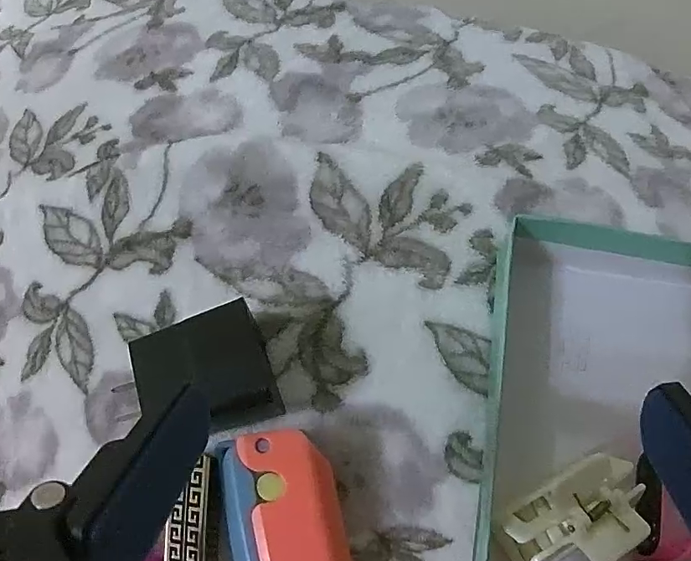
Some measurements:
the depth at point column 203, row 526? Measure in millimeters.
Answer: 162 millimetres
Depth of point column 214, row 527 from the viewer? Measure in millimeters.
Answer: 169 millimetres
State how much farther from the camera point column 495, row 285 is than point column 392, row 465. Measure in millimeters.
Answer: 34 millimetres
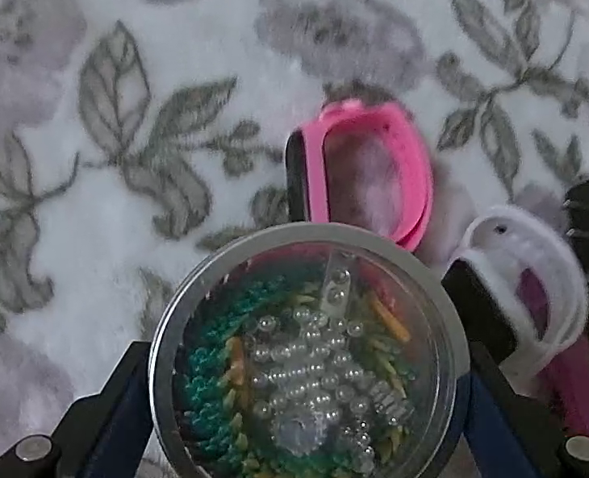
the depth at point column 132, row 19? Measure in millimeters.
Answer: 168 millimetres
Depth of point column 252, row 434 from the viewer? Measure in millimeters.
Answer: 99 millimetres
State how much farther from the camera point column 119, row 129 is than point column 202, row 375. Measure in millimeters.
Answer: 61 millimetres
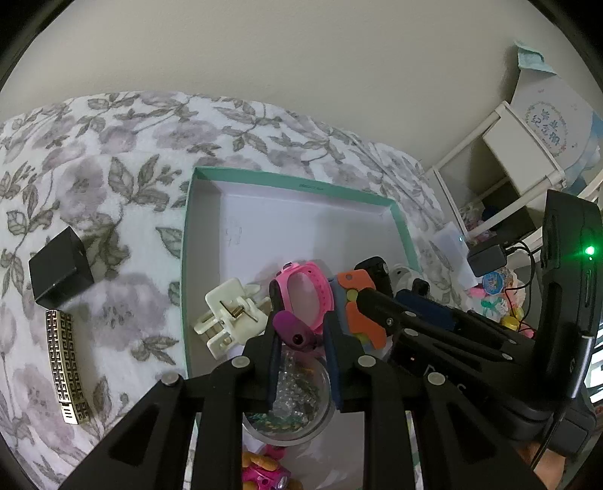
the depth at point column 398, row 345? Measure in millimeters.
Answer: 89 millimetres
Depth of point column 348, row 349 from the viewer? Measure in millimeters.
Answer: 83 millimetres
State how much farther from the camera point column 233, row 132 is than point column 192, row 258. Measure in millimeters.
Answer: 76 millimetres
